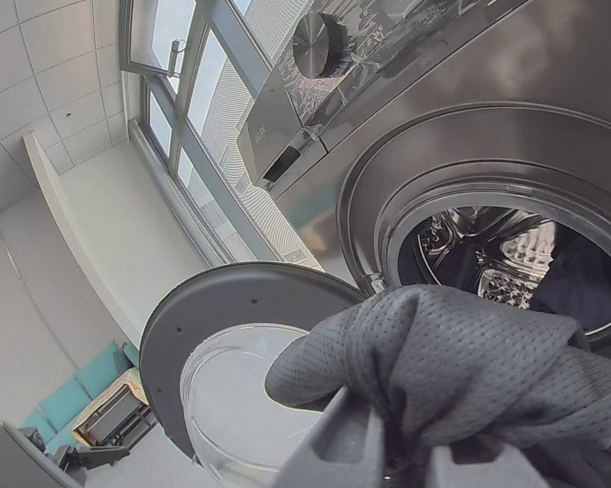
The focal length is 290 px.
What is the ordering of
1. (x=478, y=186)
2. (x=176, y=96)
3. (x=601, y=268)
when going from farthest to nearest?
(x=176, y=96), (x=601, y=268), (x=478, y=186)

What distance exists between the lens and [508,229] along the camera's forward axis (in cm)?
50.7

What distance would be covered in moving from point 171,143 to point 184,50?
5.087 feet

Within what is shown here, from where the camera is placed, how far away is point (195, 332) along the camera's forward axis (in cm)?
44.2

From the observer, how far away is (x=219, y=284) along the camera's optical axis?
0.43 meters

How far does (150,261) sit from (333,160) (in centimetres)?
388.3

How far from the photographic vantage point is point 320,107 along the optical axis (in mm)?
268

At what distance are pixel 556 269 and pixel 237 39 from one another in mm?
1713

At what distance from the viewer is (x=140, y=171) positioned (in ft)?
12.52

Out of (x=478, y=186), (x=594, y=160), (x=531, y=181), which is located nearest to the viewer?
(x=594, y=160)

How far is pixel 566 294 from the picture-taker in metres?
0.33

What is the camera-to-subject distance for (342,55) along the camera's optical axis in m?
0.21

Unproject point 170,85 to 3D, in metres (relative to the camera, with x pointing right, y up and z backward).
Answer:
(-1.422, 1.473, -2.653)

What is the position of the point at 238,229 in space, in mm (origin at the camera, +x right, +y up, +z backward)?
(-617, 125, -2772)

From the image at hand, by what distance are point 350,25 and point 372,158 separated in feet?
0.42

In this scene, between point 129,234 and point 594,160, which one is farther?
point 129,234

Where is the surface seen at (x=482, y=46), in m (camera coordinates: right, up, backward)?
(0.103, 0.124, -0.133)

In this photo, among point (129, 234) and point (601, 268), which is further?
point (129, 234)

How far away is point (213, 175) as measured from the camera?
2754mm

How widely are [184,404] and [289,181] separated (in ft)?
1.29

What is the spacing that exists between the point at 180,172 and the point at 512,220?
3924 mm

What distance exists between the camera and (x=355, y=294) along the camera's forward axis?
0.43 meters

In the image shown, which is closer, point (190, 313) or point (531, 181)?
point (531, 181)
